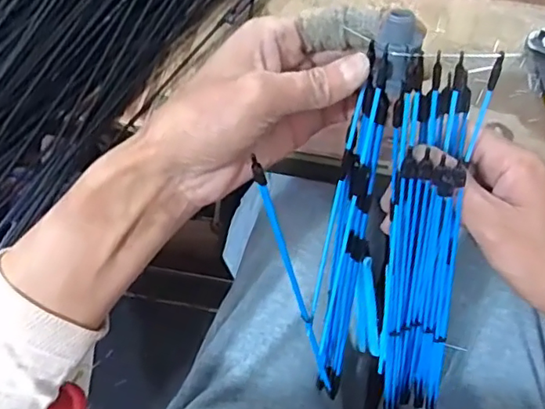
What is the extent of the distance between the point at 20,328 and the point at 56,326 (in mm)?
17

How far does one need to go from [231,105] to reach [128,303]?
38.21 inches

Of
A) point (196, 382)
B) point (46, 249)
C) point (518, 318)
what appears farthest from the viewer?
point (196, 382)

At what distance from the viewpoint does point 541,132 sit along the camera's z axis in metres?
0.418

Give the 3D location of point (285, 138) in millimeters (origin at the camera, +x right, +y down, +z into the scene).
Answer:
(8, -36, 309)

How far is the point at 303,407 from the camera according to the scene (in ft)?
1.511

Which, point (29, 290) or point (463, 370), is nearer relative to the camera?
point (29, 290)

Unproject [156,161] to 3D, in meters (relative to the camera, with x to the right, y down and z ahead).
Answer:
(-0.055, -0.020, 0.278)

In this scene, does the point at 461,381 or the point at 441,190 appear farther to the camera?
the point at 461,381

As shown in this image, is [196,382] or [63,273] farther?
[196,382]

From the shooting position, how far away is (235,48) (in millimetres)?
283

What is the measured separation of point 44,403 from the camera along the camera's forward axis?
0.338m

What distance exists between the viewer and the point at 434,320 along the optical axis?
36.4 centimetres

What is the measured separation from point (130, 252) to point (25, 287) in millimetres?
54

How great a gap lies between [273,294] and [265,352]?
1.88 inches

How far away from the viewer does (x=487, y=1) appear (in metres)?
0.473

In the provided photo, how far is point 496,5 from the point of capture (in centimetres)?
47.0

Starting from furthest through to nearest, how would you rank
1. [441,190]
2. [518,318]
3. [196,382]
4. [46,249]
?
[196,382]
[518,318]
[46,249]
[441,190]

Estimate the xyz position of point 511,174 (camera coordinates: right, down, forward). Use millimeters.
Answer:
(127, -16, 277)

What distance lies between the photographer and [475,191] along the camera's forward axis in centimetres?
28.2

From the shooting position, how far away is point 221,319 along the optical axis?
1.586ft

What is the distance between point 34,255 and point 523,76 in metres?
0.384

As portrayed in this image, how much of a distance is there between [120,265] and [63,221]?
1.44 inches
